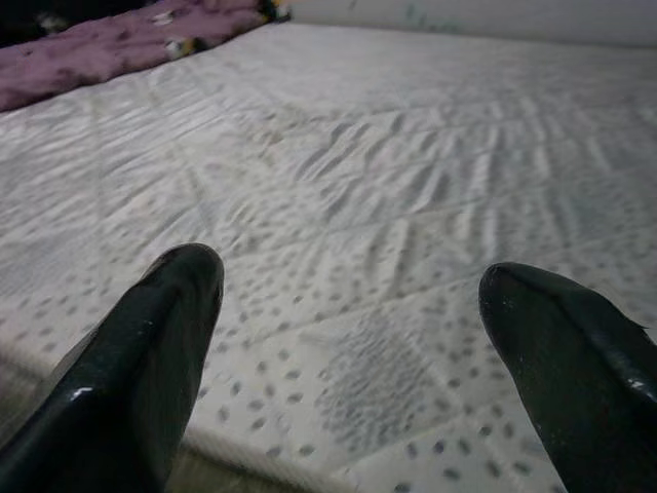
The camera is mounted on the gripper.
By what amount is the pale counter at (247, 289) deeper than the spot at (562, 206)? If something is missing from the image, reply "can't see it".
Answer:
can't see it
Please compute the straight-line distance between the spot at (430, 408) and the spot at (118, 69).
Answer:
91.8 cm
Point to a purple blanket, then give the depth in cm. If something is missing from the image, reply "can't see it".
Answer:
(113, 41), 99.6 cm
